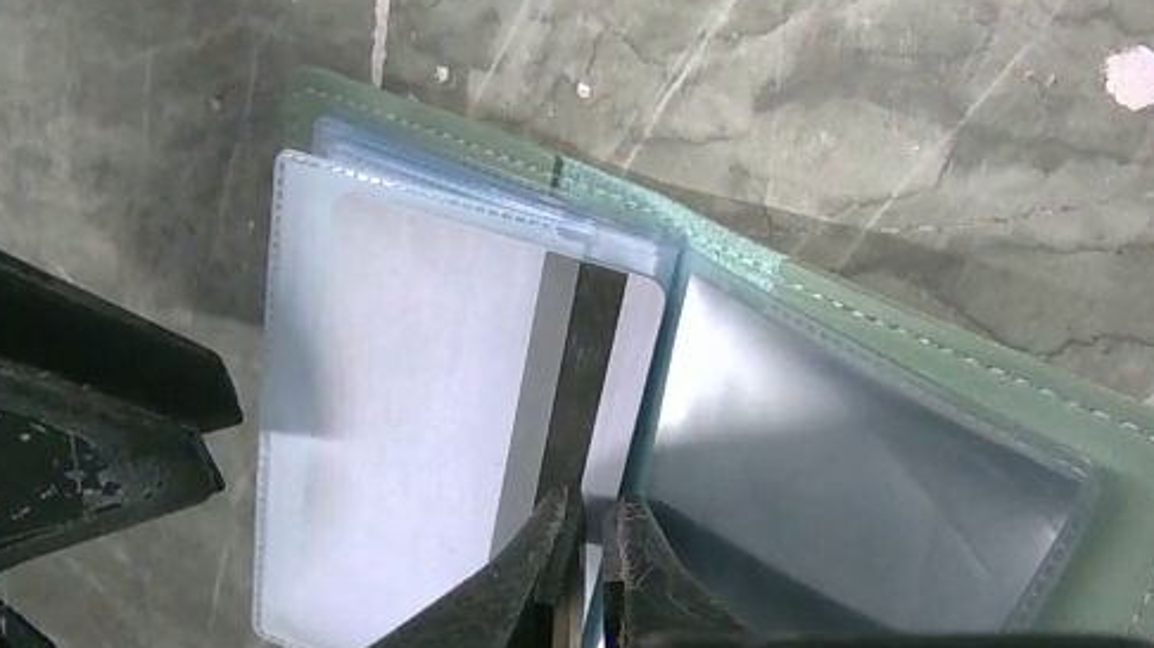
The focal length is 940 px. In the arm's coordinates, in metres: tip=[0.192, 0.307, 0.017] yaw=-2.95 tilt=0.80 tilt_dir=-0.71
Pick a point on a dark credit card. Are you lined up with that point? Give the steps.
Dark credit card: pixel (580, 371)
Going straight down, the gripper lands at: (640, 489)
Offset right in the picture ~ -0.005 m
Offset up in the picture ~ 0.021 m
Picture right, in the arm's axes = (cos(yaw), sin(yaw)) = (cos(-2.95), sin(-2.95)) = (-0.982, -0.190)
Picture up, in the arm's axes = (-sin(yaw), cos(yaw)) = (0.190, -0.982)
Move = offset right * picture right + offset up * picture up = -0.005 * (-0.982, -0.190) + 0.021 * (0.190, -0.982) = (0.009, -0.020) m
Target = tip + move = (0.192, 0.307) + (0.009, -0.020) = (0.201, 0.287) m
Length of the move = sqrt(0.009**2 + (-0.020)**2) = 0.022 m
Lined up (within 0.02 m)? 0.022 >= 0.02, so no
